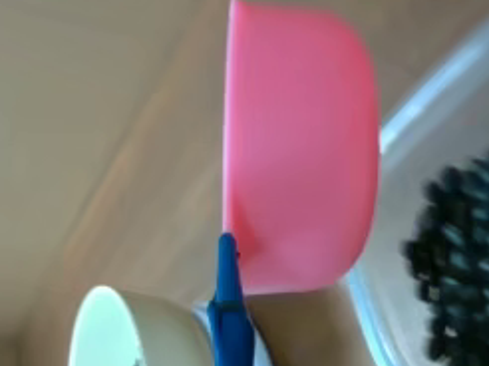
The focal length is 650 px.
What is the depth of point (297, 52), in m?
0.143
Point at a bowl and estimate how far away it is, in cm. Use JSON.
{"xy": [146, 317], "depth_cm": 41.7}
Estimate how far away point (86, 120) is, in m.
0.694
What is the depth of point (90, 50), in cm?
60.4
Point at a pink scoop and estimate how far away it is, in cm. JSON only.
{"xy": [301, 96], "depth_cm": 13.8}
